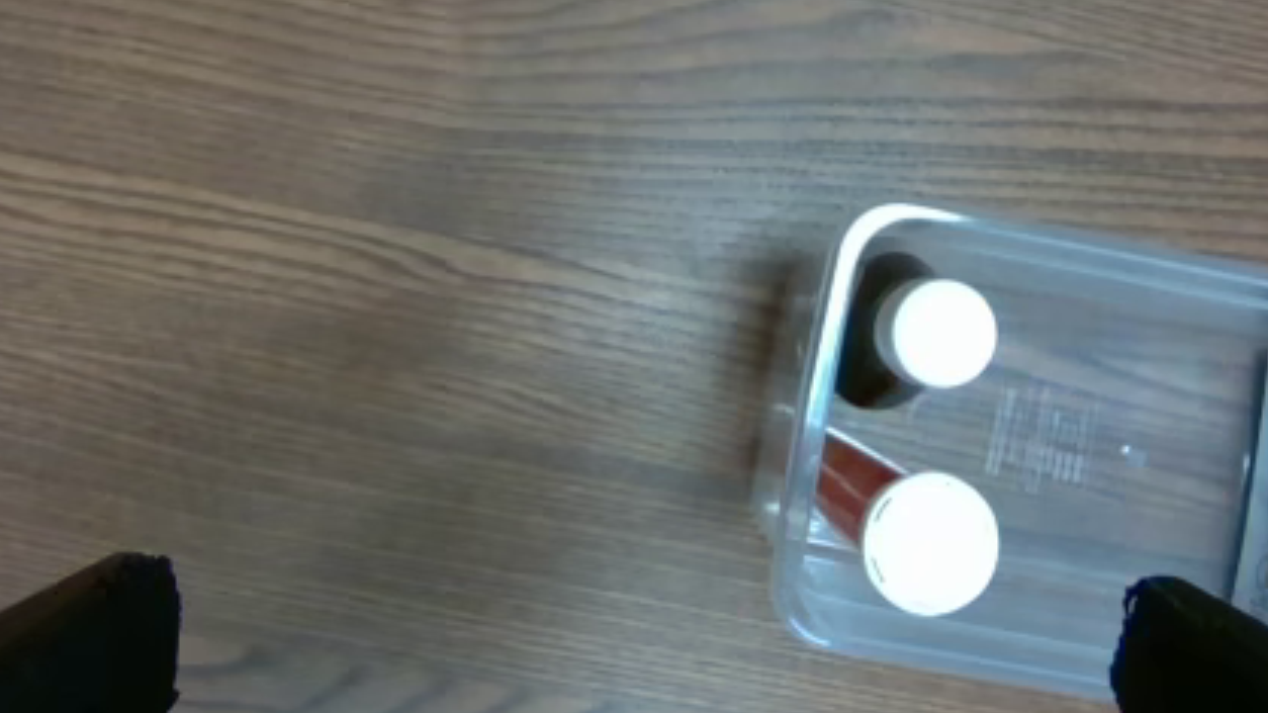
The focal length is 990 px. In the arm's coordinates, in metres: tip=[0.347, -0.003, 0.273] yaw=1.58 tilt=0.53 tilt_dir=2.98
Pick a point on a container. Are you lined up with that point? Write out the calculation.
Container: at (1102, 426)
Going straight down, the gripper lands at: (569, 397)
Offset right in the image ≈ 0.213 m
Offset up in the image ≈ -0.012 m
Image right, in the arm's axes = (cos(yaw), sin(yaw)) = (cos(1.58), sin(1.58)) = (-0.009, 1.000)
Image up, in the arm's axes = (-sin(yaw), cos(yaw)) = (-1.000, -0.009)
Move = offset right * image right + offset up * image up = 0.213 * (-0.009, 1.000) + (-0.012) * (-1.000, -0.009) = (0.010, 0.213) m
Target = tip + move = (0.347, -0.003) + (0.010, 0.213) = (0.357, 0.210) m
Distance to move = sqrt(0.010^2 + 0.213^2) = 0.213 m
Lined up (within 0.02 m)? 0.213 >= 0.02, so no
